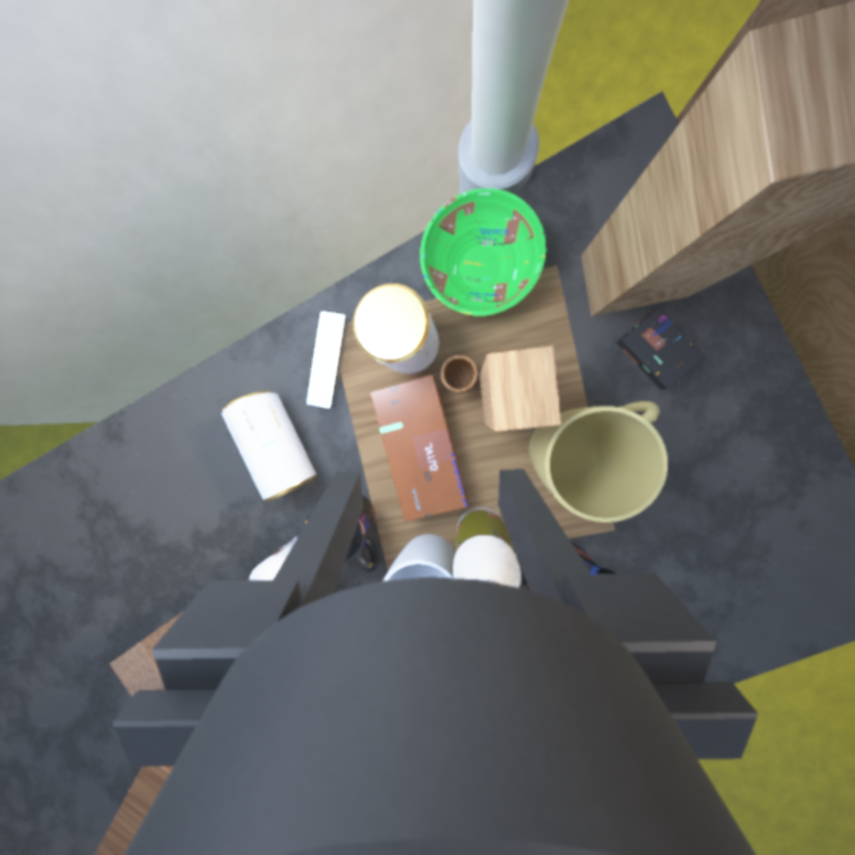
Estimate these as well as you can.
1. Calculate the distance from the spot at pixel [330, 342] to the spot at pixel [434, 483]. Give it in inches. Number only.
8.4
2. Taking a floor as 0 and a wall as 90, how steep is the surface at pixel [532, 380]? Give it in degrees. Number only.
0
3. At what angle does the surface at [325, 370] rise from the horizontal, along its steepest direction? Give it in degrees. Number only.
1
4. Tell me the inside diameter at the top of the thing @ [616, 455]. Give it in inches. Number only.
3.7
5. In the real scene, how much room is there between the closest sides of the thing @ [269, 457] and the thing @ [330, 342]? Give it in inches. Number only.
1.1
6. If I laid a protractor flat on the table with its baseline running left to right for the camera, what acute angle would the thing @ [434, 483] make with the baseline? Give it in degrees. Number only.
75
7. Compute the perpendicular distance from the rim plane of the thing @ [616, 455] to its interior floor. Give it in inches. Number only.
4.7
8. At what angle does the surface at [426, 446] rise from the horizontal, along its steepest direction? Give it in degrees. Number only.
0
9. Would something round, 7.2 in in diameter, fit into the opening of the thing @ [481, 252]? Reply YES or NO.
NO
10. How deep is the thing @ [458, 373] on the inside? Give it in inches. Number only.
2.1
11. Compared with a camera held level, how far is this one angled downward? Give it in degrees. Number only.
83
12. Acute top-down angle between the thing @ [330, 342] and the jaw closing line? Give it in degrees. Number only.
79
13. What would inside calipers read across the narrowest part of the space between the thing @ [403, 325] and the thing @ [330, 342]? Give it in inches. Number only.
1.8
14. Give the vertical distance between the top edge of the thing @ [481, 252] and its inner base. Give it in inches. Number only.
1.6
